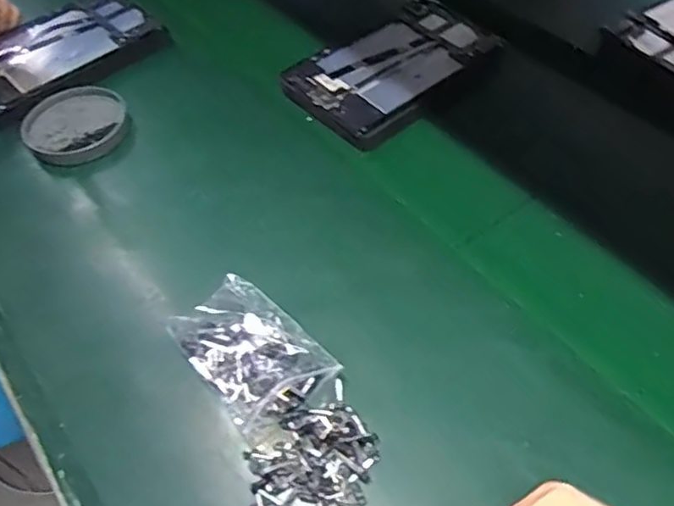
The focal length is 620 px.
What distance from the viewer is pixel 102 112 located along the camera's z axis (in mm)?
759

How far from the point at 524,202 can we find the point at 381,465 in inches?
11.89

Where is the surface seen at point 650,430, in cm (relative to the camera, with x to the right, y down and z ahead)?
(24.6, 13.9, 48.3)

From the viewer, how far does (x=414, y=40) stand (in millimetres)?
785

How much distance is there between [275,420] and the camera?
1.623ft

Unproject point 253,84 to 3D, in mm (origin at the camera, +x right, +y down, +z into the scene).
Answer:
(-99, -200, 745)

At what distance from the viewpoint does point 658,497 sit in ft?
1.500

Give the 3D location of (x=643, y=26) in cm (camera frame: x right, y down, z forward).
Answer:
(38.0, -28.0, 76.9)

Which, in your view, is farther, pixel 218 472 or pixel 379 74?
pixel 379 74

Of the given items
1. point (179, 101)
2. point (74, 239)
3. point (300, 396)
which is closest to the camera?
point (300, 396)

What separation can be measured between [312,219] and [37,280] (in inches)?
10.90

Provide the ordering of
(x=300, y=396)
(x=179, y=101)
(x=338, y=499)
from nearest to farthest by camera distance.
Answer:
(x=338, y=499)
(x=300, y=396)
(x=179, y=101)

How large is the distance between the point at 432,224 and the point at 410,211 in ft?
0.091

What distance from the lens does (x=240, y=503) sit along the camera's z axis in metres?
0.463

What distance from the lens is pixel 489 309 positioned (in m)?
0.543

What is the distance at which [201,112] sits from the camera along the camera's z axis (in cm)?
73.0

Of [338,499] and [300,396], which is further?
[300,396]

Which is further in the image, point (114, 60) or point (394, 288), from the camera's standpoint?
point (114, 60)

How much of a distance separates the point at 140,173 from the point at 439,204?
0.326 meters

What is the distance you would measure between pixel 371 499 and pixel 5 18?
0.769 m

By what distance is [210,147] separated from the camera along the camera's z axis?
701mm

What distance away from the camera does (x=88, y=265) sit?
2.038ft

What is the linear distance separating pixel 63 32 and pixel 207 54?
0.729 feet
